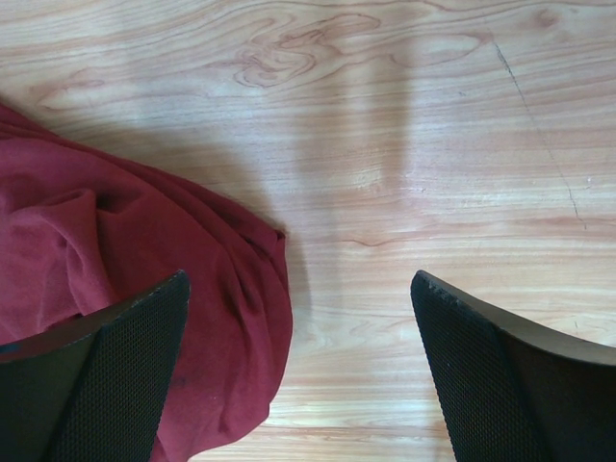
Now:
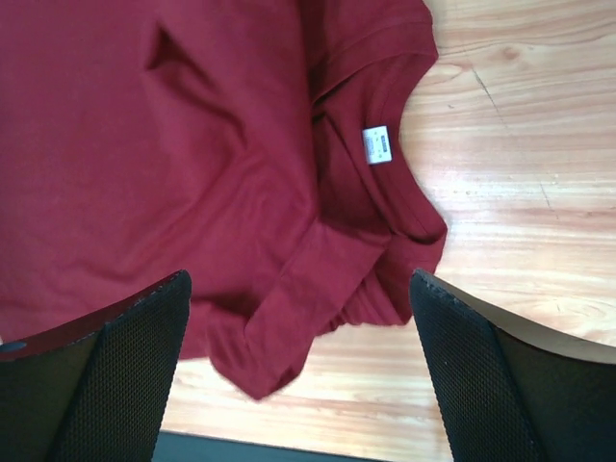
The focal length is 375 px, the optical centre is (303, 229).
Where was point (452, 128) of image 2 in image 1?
[463, 122]
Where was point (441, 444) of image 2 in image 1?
[439, 458]
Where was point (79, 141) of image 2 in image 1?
out of view
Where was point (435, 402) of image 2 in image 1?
[434, 422]
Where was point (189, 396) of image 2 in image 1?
hidden
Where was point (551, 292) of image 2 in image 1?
[569, 308]
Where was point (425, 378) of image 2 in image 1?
[424, 401]
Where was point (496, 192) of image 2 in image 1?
[514, 201]
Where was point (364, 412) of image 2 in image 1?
[356, 436]
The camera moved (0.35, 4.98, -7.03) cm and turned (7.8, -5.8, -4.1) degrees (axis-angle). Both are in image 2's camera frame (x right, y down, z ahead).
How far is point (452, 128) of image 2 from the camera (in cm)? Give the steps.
Match in image 1: (463, 122)
Lens distortion: small
With the camera's turn undone = (463, 122) rotated by (-7.8, 5.8, 4.1) degrees = (511, 185)
Parallax in x = 511 − 452 = 59 px
Pixels from centre = 511 − 303 = 208 px
Depth = (focal length × move right − pixels from centre × move ahead) ÷ parallax = (375 × 0.35 − 208 × (-7.03)) ÷ 59 = (131.25 − (-1462.24)) ÷ 59 = 1593.49 ÷ 59 = 27.0 cm
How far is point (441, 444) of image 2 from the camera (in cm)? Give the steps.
Match in image 1: (439, 458)
Lens distortion: small
With the camera's turn undone = (439, 458) rotated by (-7.8, 5.8, 4.1) degrees = (480, 560)
Parallax in y = 560 − 444 = 116 px
Pixels from centre = 560 − 229 = 331 px
Depth = (focal length × move down − pixels from centre × move ahead) ÷ parallax = (375 × 4.98 − 331 × (-7.03)) ÷ 116 = (1867.5 − (-2326.93)) ÷ 116 = 4194.43 ÷ 116 = 36.2 cm
